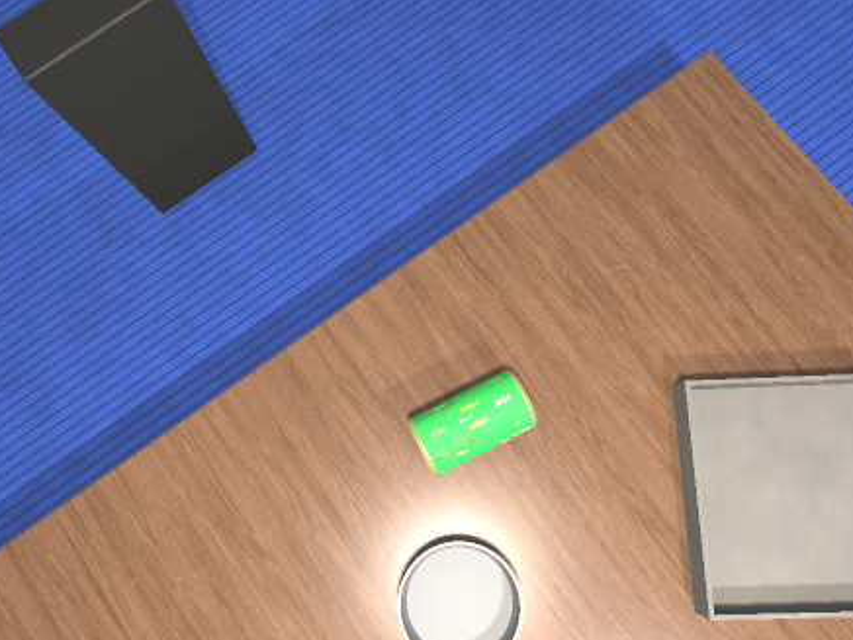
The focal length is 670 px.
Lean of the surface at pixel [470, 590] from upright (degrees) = 90°
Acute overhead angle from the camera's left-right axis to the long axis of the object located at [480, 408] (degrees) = 27°
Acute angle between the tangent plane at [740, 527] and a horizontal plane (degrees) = 0°
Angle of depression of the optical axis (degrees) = 76°
